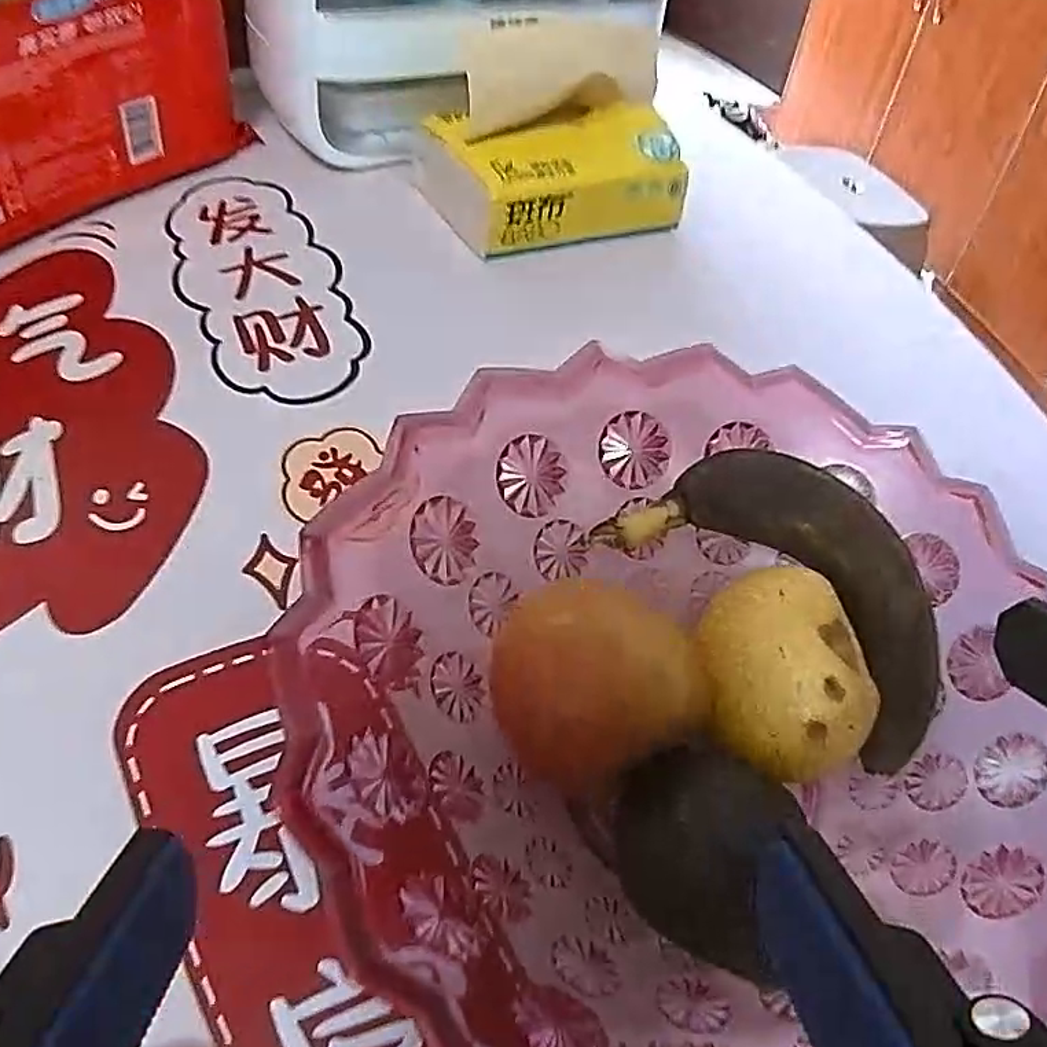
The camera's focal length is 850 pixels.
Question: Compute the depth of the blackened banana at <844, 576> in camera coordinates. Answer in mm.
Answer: 277mm

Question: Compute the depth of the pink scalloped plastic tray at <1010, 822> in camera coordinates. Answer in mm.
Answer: 238mm

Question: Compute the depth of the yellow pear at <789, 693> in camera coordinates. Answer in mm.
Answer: 240mm

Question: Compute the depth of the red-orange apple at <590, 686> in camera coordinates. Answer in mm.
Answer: 230mm

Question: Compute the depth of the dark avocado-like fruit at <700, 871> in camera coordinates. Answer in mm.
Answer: 219mm

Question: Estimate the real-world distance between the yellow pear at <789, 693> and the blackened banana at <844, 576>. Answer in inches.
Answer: 2.5in

